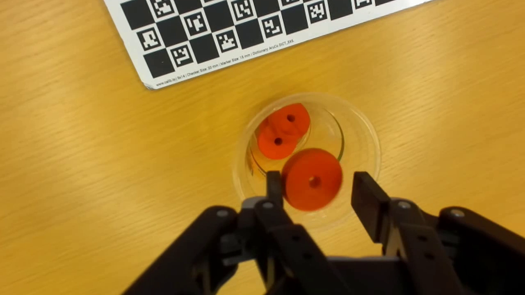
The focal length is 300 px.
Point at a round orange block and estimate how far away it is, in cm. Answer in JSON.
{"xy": [312, 170], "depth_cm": 16.7}
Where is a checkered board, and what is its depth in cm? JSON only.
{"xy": [188, 37], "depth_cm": 24.9}
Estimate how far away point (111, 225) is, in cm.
30.6
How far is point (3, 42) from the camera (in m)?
0.243
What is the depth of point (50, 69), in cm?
25.3
